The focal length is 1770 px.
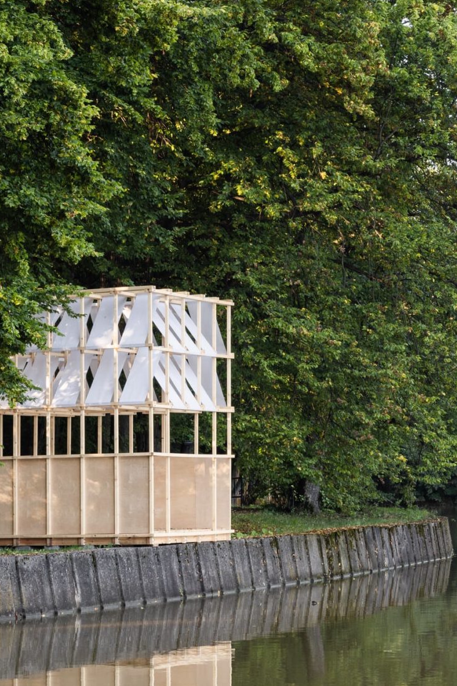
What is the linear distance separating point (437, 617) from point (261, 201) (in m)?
8.76

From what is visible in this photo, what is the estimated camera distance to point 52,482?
24152 millimetres

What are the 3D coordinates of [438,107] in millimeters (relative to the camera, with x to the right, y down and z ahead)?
(3290, -3676, 27499)

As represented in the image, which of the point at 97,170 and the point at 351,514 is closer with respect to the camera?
the point at 97,170

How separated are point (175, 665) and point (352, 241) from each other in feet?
51.5

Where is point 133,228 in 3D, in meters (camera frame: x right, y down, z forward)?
(-1.45, -1.75, 26.88)

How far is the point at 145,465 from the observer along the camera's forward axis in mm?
23843

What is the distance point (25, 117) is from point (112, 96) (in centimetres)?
299

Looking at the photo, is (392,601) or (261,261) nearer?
(392,601)

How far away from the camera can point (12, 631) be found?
18.7m

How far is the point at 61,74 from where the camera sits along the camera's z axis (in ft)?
66.6

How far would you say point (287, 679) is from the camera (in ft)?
46.6

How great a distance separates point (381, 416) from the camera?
98.4 feet

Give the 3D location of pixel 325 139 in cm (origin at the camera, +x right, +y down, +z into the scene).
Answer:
(153, -321, 2782)

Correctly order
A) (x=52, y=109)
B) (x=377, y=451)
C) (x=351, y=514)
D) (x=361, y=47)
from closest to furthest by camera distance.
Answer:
(x=52, y=109) → (x=361, y=47) → (x=377, y=451) → (x=351, y=514)

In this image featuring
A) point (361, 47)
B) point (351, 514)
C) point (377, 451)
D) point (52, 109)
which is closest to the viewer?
point (52, 109)

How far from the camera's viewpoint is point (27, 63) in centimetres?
1968

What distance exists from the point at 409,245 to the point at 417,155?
147 centimetres

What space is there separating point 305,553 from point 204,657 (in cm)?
1174

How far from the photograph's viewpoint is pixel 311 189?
27549mm

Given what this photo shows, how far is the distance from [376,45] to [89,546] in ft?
27.7

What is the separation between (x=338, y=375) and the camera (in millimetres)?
29169

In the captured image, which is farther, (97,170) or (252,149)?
(252,149)
